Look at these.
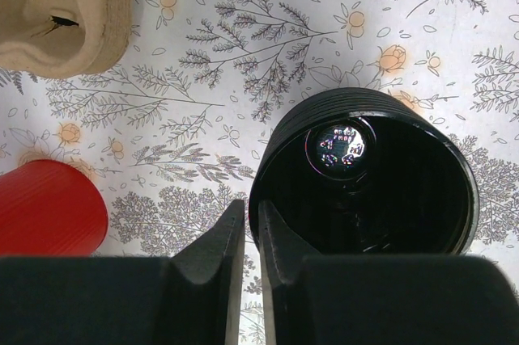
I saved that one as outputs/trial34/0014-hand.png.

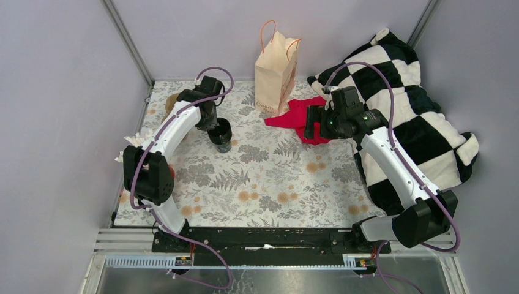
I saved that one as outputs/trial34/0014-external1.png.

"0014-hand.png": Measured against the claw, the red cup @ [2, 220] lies left.
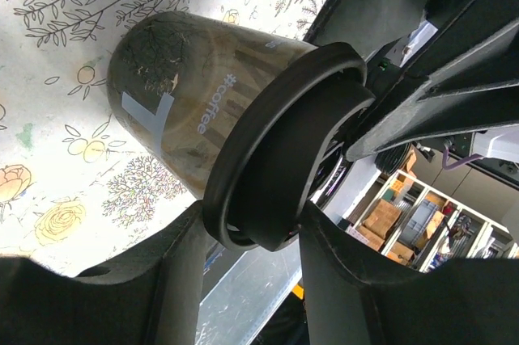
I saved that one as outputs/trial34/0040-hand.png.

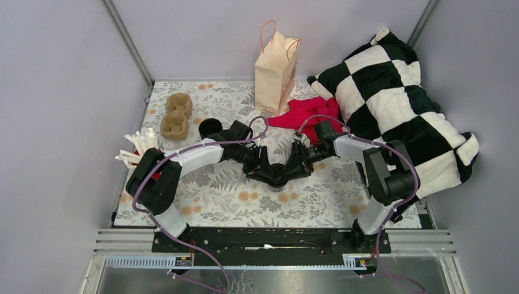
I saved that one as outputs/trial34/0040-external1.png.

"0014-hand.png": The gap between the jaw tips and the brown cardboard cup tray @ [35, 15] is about 21.2 cm.
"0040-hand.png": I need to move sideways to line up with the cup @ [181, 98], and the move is 2.5 cm to the left.
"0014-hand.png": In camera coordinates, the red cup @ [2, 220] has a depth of 23.7 cm.
